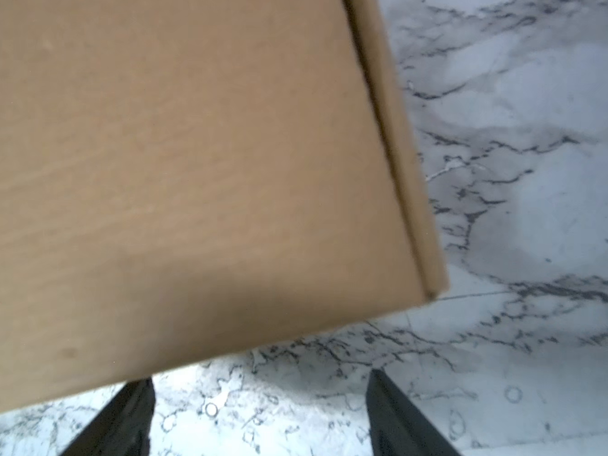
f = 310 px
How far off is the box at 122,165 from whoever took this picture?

~6.5 cm.

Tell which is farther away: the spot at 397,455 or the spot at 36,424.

The spot at 36,424.

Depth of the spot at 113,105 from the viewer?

~6.4 cm.

